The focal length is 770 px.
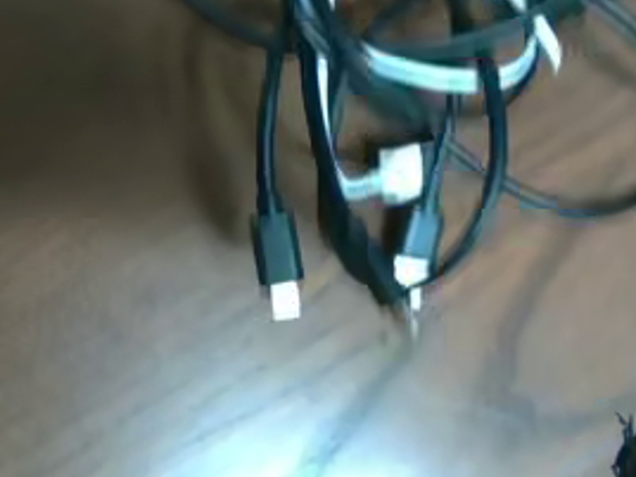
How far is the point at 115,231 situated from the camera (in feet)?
0.759

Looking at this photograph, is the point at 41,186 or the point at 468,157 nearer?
the point at 41,186

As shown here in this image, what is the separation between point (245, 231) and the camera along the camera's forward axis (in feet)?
0.789

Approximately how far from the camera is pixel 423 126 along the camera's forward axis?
10.00 inches

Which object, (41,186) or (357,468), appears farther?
(357,468)

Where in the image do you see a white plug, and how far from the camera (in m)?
(385, 181), 0.237 m

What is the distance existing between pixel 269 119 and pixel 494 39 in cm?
6.3

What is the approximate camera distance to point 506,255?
0.260 metres

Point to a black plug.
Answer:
(278, 262)

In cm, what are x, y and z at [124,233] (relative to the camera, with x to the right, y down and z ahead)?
(-5.9, -0.2, 23.2)

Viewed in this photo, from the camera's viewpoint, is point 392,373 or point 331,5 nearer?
point 331,5

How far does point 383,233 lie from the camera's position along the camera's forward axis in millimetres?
248

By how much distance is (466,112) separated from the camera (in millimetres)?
259

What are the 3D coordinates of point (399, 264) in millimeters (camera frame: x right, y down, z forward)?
(25, 8, 242)

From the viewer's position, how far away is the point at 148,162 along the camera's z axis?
234 millimetres

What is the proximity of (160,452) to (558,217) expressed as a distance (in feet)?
0.491

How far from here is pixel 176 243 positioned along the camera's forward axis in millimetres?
235

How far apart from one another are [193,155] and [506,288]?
4.37 inches

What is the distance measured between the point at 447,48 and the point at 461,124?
0.064 meters
